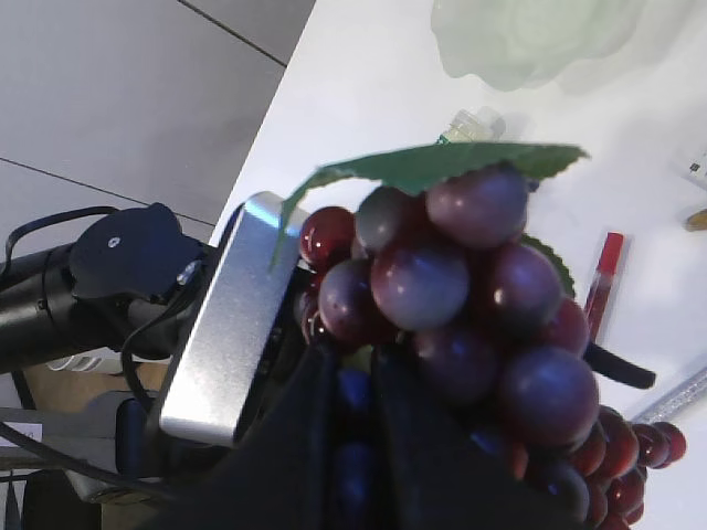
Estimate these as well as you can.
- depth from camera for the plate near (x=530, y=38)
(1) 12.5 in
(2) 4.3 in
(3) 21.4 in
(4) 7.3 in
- 3
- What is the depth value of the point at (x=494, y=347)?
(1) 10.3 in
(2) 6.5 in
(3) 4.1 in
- 3
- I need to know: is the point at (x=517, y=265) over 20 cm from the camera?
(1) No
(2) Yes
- 1
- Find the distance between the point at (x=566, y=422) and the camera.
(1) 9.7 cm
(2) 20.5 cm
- 1
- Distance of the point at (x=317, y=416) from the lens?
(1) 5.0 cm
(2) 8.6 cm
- 2
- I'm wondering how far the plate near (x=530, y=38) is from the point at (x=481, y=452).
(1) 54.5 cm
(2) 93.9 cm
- 1
